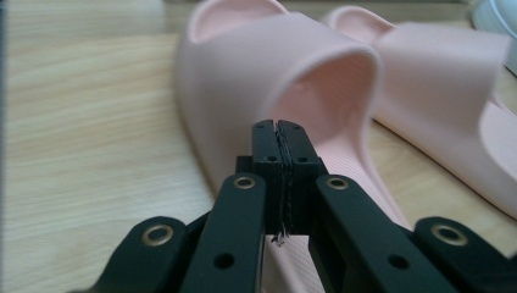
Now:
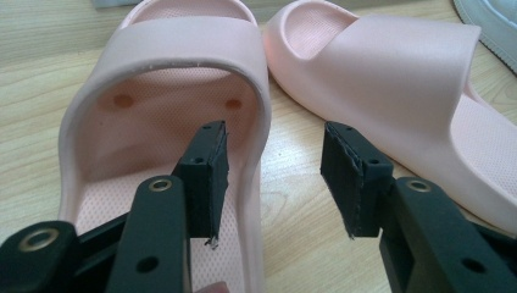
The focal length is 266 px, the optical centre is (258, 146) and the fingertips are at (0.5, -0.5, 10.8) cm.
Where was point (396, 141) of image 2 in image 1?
[429, 133]
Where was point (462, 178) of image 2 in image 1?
[486, 170]
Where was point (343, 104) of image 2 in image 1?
[388, 98]
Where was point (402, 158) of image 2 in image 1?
[433, 150]
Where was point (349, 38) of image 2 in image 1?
[394, 40]
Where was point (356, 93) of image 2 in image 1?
[398, 88]
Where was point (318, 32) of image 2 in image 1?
[360, 36]
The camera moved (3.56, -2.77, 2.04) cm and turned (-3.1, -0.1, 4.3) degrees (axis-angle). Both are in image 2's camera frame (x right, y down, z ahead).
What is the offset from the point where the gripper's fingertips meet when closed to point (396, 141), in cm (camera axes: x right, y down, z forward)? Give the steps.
Same point in image 1: (429, 133)
Lens distortion: small
With the camera's turn undone = (429, 133) rotated by (3.1, 0.1, -4.3) degrees = (429, 106)
Disparity in y = 106 - 141 = -35 px
Pixels from centre = 106 - 146 = -40 px
Depth = (focal length · move down - pixels from centre · move ahead) / disparity = (266 · (-2.77) - (-40) · 2.04) / (-35) = (-736.82 - (-81.6)) / (-35) = -655.22 / (-35) = 18.7 cm
Right of the camera = (x - centre x) · depth / focal length = (396 - 258) · 18.7 / 266 = 9.7 cm
Down from the camera = (y - centre y) · depth / focal length = (141 - 146) · 18.7 / 266 = -0.4 cm
From the fingertips = (right, down, depth) - fingertips = (9.7, -0.4, 18.7) - (0.5, -0.5, 10.8) = (9.2, 0.1, 7.9) cm
Between the fingers? no
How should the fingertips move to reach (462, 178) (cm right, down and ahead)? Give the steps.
Same point in image 1: (486, 170)
Lens distortion: small
With the camera's turn undone = (486, 170) rotated by (3.1, 0.1, -4.3) degrees = (487, 138)
Disparity in y = 138 - 178 = -40 px
Pixels from centre = 138 - 146 = -8 px
Depth = (focal length · move down - pixels from centre · move ahead) / disparity = (266 · (-2.77) - (-8) · 2.04) / (-40) = (-736.82 - (-16.32)) / (-40) = -720.5 / (-40) = 18.0 cm
Right of the camera ≈ 14.0 cm
Down from the camera ≈ 2.2 cm
From the fingertips = (right, down, depth) - fingertips = (14.0, 2.2, 18.0) - (0.5, -0.5, 10.8) = (13.5, 2.7, 7.2) cm
Between the fingers? no
